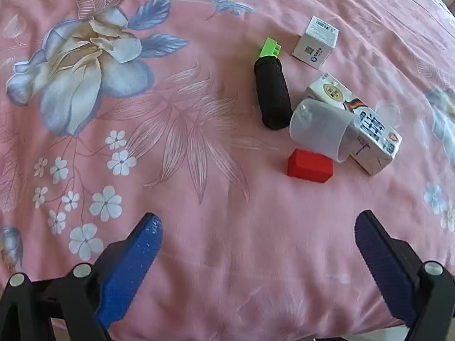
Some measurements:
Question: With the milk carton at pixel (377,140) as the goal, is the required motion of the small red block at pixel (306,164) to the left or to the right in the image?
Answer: Right

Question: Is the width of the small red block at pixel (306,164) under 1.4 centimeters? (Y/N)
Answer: N

